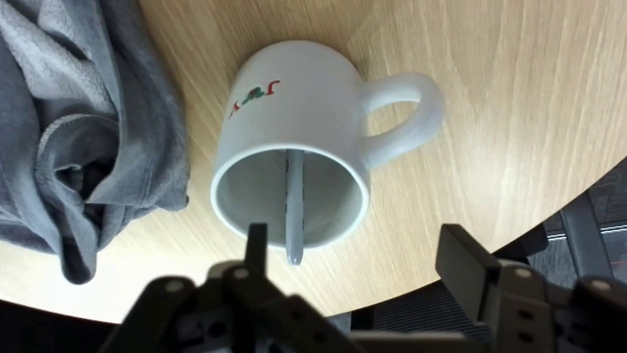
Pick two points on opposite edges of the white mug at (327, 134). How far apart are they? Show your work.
True size ≈ 13.2 cm
Edges: (289, 262), (349, 62)
Apparent size = √((349 - 289)² + (262 - 62)²) = 209 px
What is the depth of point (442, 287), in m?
0.87
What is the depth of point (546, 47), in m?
0.26
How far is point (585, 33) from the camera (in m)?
0.25
